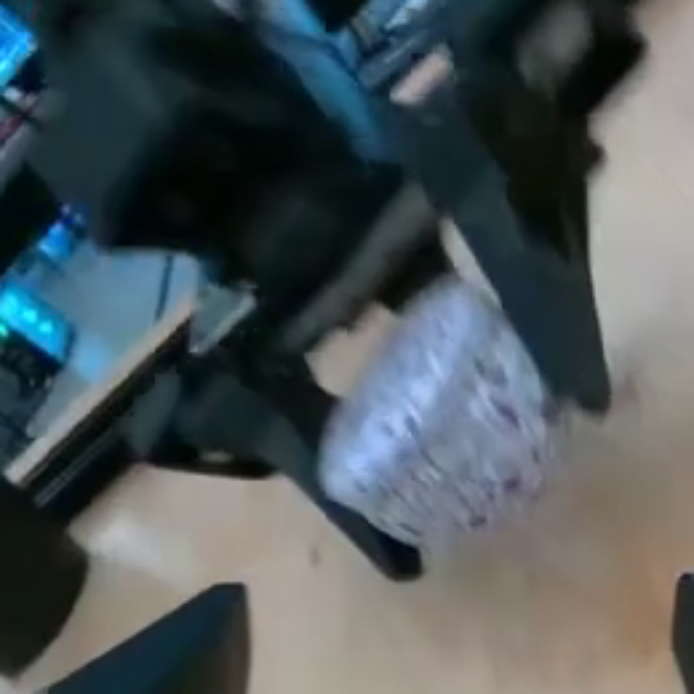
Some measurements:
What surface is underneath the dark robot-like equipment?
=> a light tan floor
Camera-to-object located at (444, 447) range? Report lengths in centimeters. A rough figure will do. Reply in plain English.
=> I'd estimate 21 cm.
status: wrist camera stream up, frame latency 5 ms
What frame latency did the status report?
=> The reported frame latency is 5 ms.
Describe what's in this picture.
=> A blurry, tilted view of a pale, shiny patterned item in front of dark equipment over a light tan floor, with blue-lit electronics at the left.
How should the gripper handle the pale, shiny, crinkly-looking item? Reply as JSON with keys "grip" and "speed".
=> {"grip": "light, stop closing at first firm contact", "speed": "slow"}
check: width of the object located at (444, 447) < 3 cm?
=> no
